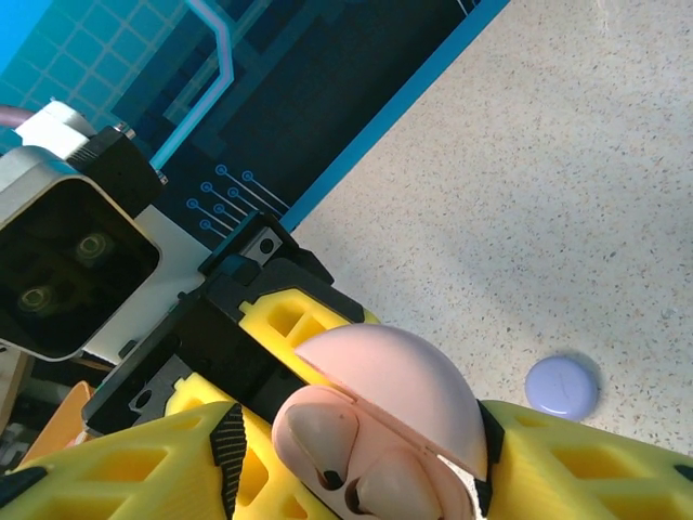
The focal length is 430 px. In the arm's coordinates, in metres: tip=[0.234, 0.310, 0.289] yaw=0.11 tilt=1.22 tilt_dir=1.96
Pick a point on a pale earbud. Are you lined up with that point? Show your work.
Pale earbud: at (323, 428)
Where the gripper would land if lowered straight down: (354, 421)
Error right in the picture ≈ -0.002 m
Error up in the picture ≈ -0.003 m
Picture right, in the arm's axes = (cos(yaw), sin(yaw)) = (cos(0.11), sin(0.11)) = (0.994, 0.110)
Picture up, in the arm's axes = (-sin(yaw), cos(yaw)) = (-0.110, 0.994)
Move = error right × picture right + error up × picture up = -0.002 × (0.994, 0.110) + (-0.003) × (-0.110, 0.994) = (-0.002, -0.003) m
New position = tip + move = (0.234, 0.310) + (-0.002, -0.003) = (0.232, 0.307) m
Length of the move = √((-0.002)² + (-0.003)²) = 0.004 m
Lined up (within 0.02 m)? 0.004 < 0.02, so yes
